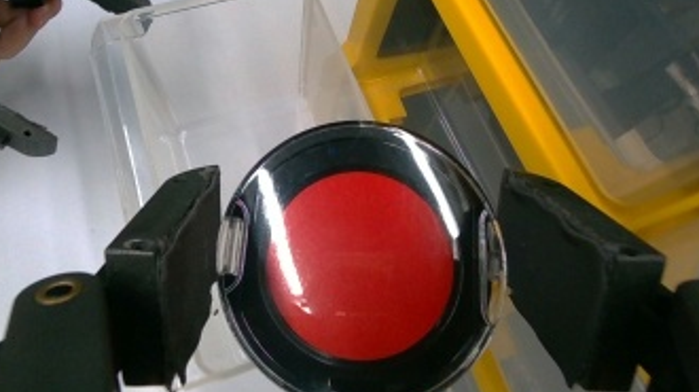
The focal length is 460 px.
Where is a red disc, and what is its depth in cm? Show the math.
Position in the image: (361, 251)
Edge pixels: (360, 172), (360, 359)
Size in pixels = 359 - 172 = 187 px
Physical size: about 3.3 cm
Distance = focal length * physical size / size in pixels = 460 * 3.3 / 187 = 8.1 cm
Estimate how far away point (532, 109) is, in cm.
12.9
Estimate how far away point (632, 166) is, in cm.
11.2
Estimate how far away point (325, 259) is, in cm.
8.4
